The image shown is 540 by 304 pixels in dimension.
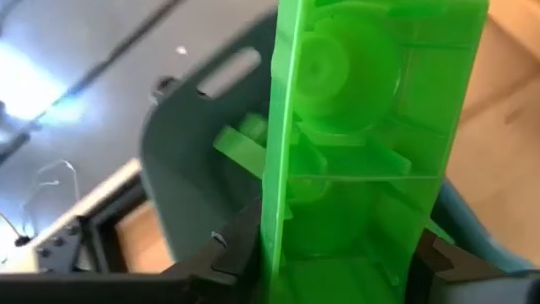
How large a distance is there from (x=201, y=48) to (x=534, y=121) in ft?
4.851

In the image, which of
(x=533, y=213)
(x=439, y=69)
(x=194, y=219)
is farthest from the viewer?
(x=194, y=219)

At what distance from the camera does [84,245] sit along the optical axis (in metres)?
0.300

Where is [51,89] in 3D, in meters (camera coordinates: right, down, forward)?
(-1.279, -0.366, 1.962)

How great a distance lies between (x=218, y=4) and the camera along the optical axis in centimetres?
152.9

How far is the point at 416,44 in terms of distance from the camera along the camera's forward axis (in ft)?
0.225

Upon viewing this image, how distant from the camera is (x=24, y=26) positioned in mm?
2269

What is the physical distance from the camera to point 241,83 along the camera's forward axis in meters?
0.227

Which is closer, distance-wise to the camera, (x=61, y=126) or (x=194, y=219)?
(x=194, y=219)

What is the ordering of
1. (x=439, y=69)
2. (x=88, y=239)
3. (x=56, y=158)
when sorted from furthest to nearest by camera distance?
(x=56, y=158), (x=88, y=239), (x=439, y=69)

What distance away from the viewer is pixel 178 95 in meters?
0.217

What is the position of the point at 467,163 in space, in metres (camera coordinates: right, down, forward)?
(0.124, 0.007, 0.196)

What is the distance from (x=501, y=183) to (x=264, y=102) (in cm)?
16.6

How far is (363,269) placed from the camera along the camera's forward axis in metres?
0.080

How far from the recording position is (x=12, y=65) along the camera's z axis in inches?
87.20

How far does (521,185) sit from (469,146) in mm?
36

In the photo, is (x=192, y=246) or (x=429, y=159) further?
(x=192, y=246)

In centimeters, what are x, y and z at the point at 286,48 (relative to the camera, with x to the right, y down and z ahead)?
(0.3, -2.0, 6.4)

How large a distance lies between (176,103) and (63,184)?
1811mm

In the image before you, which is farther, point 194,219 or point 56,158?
point 56,158

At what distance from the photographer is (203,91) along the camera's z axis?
0.240 metres

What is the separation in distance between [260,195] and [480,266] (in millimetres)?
197

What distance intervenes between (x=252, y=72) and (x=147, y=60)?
160.0 cm
